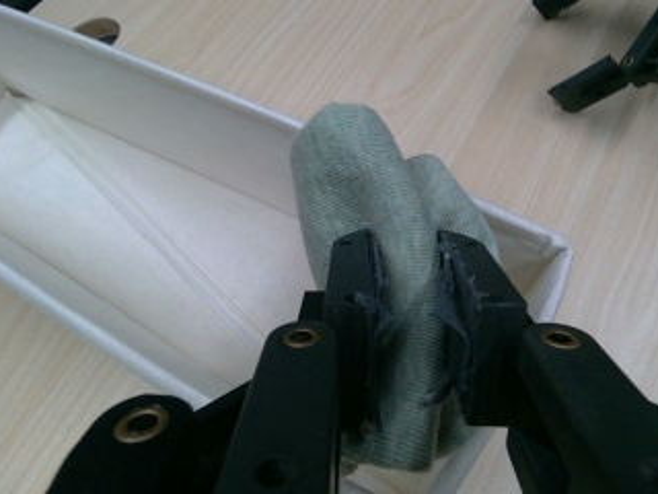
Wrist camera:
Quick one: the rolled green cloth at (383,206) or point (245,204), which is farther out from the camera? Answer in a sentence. Point (245,204) is deeper.
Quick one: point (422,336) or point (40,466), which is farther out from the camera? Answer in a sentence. Point (40,466) is deeper.
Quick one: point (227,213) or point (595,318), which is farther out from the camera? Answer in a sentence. Point (227,213) is deeper.
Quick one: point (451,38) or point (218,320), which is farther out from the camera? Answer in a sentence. Point (451,38) is deeper.
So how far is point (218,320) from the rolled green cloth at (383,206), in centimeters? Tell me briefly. Close to 16.8 centimetres.
